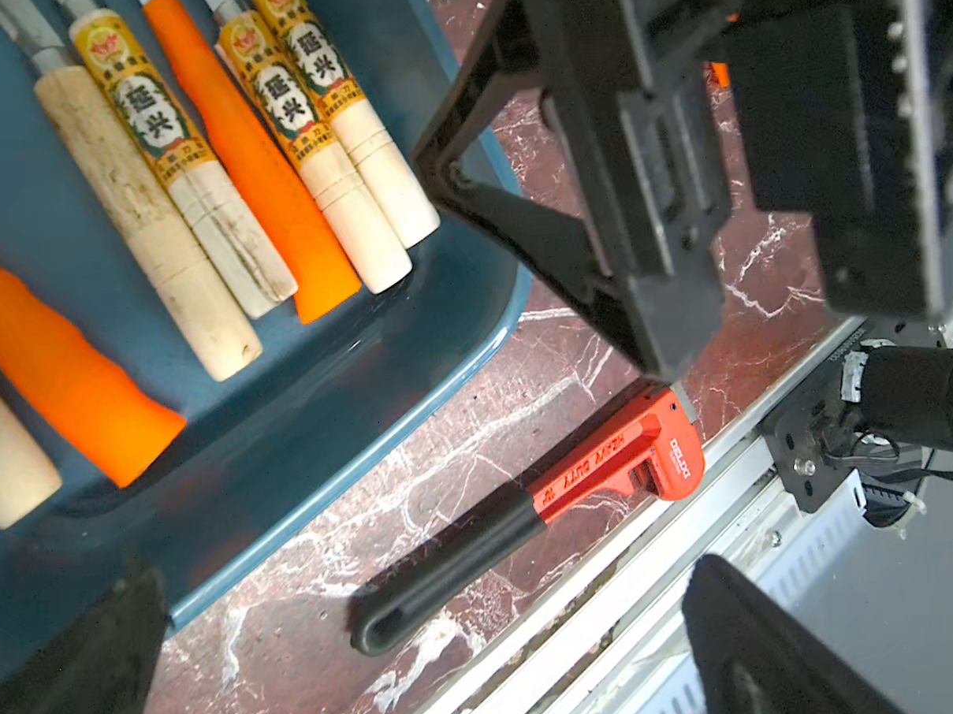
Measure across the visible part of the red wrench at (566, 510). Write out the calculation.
True size ≈ 21.4 cm
Edges: (360, 651), (693, 425)
Size in the image = sqrt((693 - 360)^2 + (651 - 425)^2) = 402 px
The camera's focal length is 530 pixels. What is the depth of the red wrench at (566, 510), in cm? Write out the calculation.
Distance from the camera = focal length * true size / size in the image = 530 * 21.4 / 402 = 28.2 cm
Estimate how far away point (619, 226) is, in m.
0.076
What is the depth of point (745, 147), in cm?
7.8
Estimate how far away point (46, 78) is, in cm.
19.9
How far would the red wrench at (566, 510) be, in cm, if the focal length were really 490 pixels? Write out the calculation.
Distance from the camera = focal length * true size / size in the image = 490 * 21.4 / 402 = 26.1 cm
